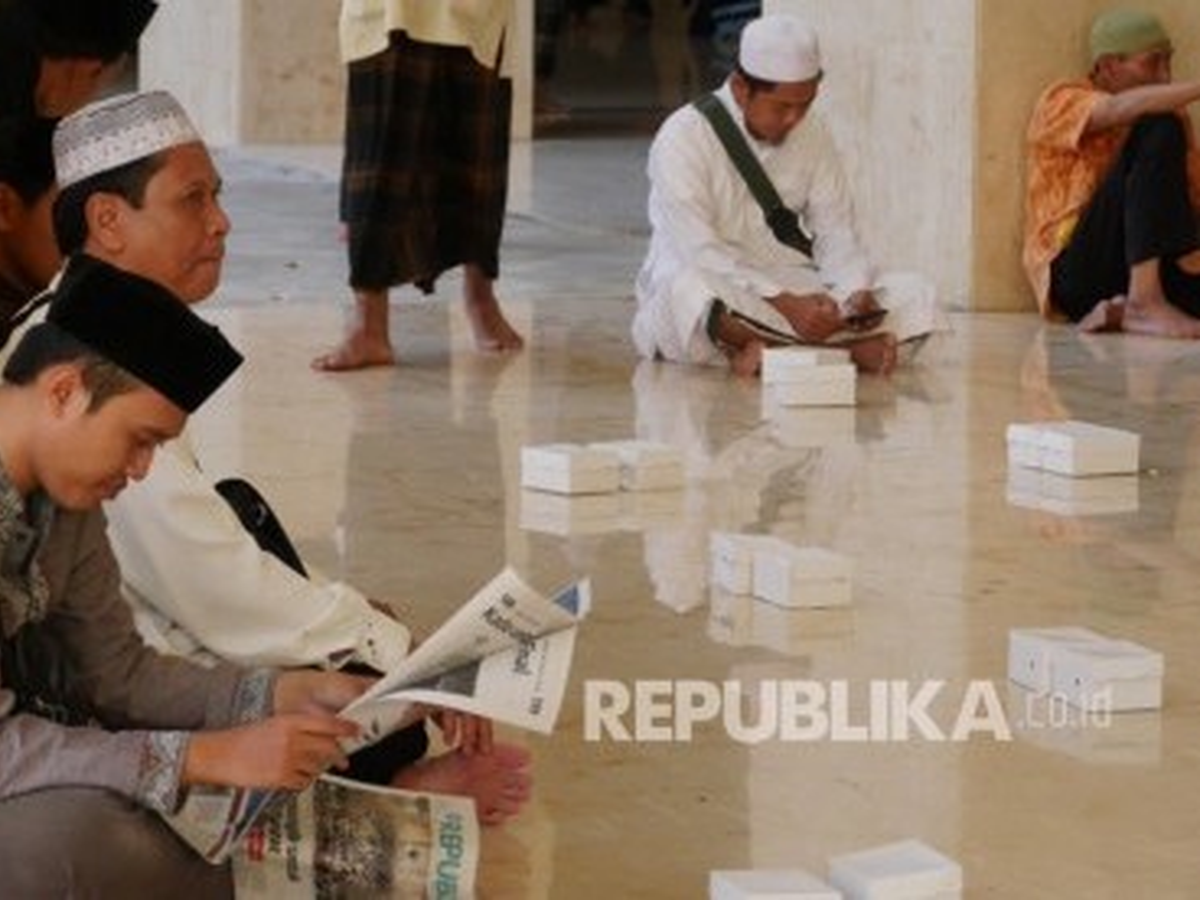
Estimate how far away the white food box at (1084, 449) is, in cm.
714.8
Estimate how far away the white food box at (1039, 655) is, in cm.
533.8
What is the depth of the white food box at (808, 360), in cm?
825.0
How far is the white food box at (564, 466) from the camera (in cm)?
698.8
